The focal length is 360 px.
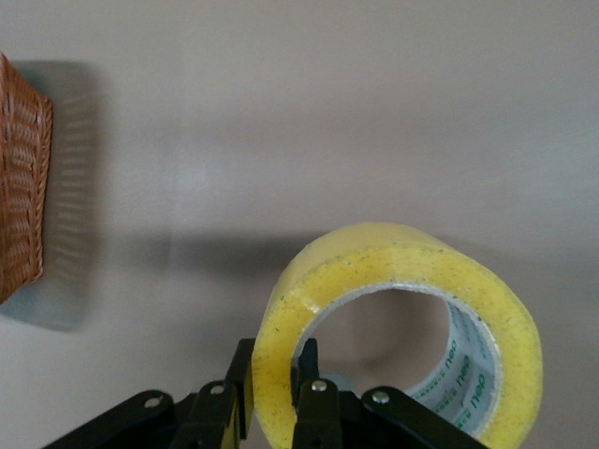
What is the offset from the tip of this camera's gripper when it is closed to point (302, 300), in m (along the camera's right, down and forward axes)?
(0.011, -0.032, -0.028)

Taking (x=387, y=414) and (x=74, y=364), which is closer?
(x=387, y=414)

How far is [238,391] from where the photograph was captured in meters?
0.12

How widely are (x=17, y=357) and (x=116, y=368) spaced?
123 mm

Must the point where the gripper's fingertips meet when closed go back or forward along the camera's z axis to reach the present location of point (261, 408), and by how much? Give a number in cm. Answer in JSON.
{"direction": "back", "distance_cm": 2.3}

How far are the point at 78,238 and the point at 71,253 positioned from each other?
0.056 ft

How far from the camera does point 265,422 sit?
0.14 meters

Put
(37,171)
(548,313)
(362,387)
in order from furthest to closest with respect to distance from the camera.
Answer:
(37,171)
(362,387)
(548,313)

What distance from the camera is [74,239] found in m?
0.34

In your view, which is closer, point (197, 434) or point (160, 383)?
point (197, 434)

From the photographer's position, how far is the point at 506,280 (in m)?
0.22

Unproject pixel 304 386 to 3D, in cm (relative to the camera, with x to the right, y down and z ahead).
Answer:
(0.1, 5.3, 11.9)

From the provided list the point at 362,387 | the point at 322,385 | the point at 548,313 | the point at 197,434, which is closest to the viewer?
the point at 197,434

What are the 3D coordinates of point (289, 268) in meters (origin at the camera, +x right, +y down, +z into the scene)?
(-0.006, 0.020, 0.170)

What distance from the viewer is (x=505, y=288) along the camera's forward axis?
0.435 feet

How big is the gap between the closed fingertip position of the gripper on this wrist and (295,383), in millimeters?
27

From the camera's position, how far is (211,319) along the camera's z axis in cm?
29.1

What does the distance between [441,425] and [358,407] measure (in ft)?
0.09

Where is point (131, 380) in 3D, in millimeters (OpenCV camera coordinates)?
(-148, 134, 312)

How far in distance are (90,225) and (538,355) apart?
0.35 metres

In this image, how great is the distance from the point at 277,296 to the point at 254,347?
21mm

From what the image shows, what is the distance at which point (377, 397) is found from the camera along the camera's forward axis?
11.0cm

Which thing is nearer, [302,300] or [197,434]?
[197,434]

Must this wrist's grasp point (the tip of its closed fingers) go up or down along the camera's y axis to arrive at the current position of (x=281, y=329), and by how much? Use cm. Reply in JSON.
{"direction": "up", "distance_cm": 2.0}

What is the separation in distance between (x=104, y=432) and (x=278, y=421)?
0.07 metres

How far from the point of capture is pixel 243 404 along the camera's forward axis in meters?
0.13

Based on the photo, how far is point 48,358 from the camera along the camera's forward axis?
0.34m
